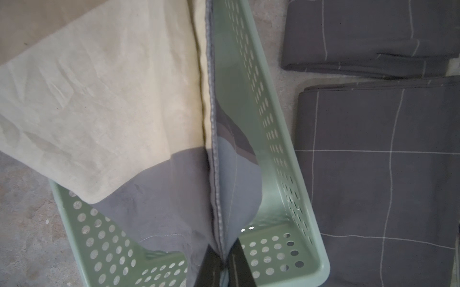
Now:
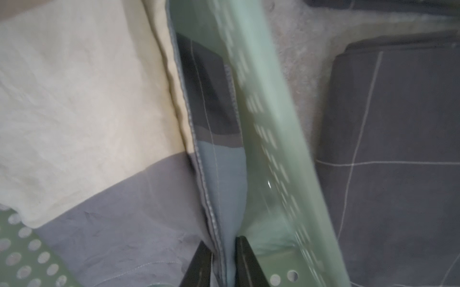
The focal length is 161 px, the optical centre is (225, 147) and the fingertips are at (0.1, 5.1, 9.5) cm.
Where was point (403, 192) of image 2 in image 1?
[347, 168]
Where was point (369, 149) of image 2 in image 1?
[321, 141]
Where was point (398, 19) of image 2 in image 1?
[331, 76]
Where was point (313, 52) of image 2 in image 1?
[288, 91]
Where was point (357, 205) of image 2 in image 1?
[320, 177]
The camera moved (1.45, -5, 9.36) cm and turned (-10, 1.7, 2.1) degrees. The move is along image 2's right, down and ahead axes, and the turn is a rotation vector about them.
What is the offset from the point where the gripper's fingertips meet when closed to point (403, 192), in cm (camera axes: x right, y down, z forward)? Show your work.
Match in image 1: (347, 168)
Lens distortion: small
Corrected for the turn = (347, 168) rotated by (10, -1.7, -2.1) degrees = (339, 135)
Parallax in x = 339 − 403 = -64 px
Pixels from centre = 339 − 225 = 114 px
Depth = (focal length × move right − pixels from centre × move ahead) ÷ parallax = (161 × 1.45 − 114 × 9.36) ÷ (-64) = (233.45 − 1067.04) ÷ (-64) = -833.59 ÷ (-64) = 13.0 cm
Right of the camera ≈ 14.5 cm
Down from the camera ≈ 3.4 cm
From the fingertips = (right, down, depth) − fingertips = (14.5, 3.4, 13.0) − (0.1, 5.1, 9.5) = (14.4, -1.7, 3.5) cm
Between the fingers? no
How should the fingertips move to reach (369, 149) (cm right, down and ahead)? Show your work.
Match in image 1: (321, 141)
Lens distortion: small
Corrected for the turn = (321, 141) rotated by (10, -1.7, -2.1) degrees = (316, 109)
Parallax in x = 316 − 369 = -53 px
Pixels from centre = 316 − 225 = 91 px
Depth = (focal length × move right − pixels from centre × move ahead) ÷ parallax = (161 × 1.45 − 91 × 9.36) ÷ (-53) = (233.45 − 851.76) ÷ (-53) = -618.31 ÷ (-53) = 11.7 cm
Right of the camera = (x − centre x) × depth ÷ focal length = (369 − 225) × 11.7 ÷ 161 = 10.5 cm
Down from the camera = (y − centre y) × depth ÷ focal length = (149 − 147) × 11.7 ÷ 161 = 0.1 cm
From the fingertips = (right, down, depth) − fingertips = (10.5, 0.1, 11.7) − (0.1, 5.1, 9.5) = (10.4, -5.0, 2.2) cm
Between the fingers? no
